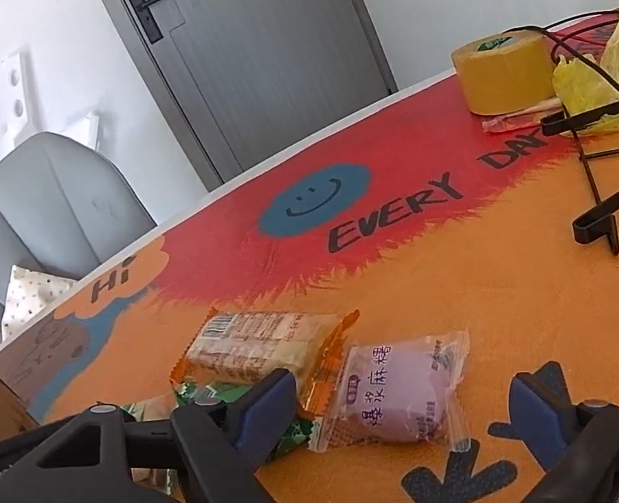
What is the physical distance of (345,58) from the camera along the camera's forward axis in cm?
182.2

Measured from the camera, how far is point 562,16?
726mm

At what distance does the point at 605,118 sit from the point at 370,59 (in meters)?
1.719

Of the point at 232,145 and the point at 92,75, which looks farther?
the point at 232,145

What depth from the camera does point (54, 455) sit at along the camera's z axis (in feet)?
0.247

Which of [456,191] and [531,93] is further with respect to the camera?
[531,93]

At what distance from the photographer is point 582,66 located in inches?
10.64

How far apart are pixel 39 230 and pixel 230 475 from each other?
0.961 m

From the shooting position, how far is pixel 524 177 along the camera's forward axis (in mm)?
276

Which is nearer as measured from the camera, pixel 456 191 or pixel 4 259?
pixel 456 191

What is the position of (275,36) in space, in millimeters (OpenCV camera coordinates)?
(-154, -814, 1722)

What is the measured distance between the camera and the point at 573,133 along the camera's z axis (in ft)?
0.910

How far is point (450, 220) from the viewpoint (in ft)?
0.905

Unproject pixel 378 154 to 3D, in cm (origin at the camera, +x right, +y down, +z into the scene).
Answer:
(5.5, -8.0, 38.9)

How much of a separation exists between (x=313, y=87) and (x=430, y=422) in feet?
6.005

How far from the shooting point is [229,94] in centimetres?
178.4

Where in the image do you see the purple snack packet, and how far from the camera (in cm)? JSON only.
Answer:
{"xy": [395, 399], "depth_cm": 16.9}

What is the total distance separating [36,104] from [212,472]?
1951 mm
